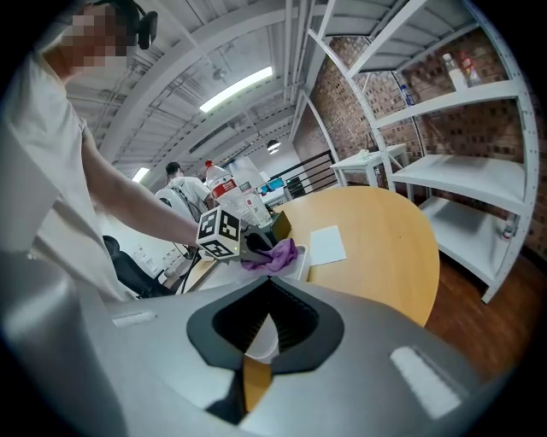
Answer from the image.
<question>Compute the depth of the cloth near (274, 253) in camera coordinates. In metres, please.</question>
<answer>0.32</answer>
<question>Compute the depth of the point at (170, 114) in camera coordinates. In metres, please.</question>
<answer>1.66</answer>
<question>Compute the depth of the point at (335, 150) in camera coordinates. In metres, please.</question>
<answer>2.73</answer>
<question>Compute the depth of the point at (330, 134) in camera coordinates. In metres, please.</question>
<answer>2.56</answer>
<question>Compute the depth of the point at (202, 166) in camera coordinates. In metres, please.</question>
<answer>4.20</answer>
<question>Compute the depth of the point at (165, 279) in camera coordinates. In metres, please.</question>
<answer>2.71</answer>
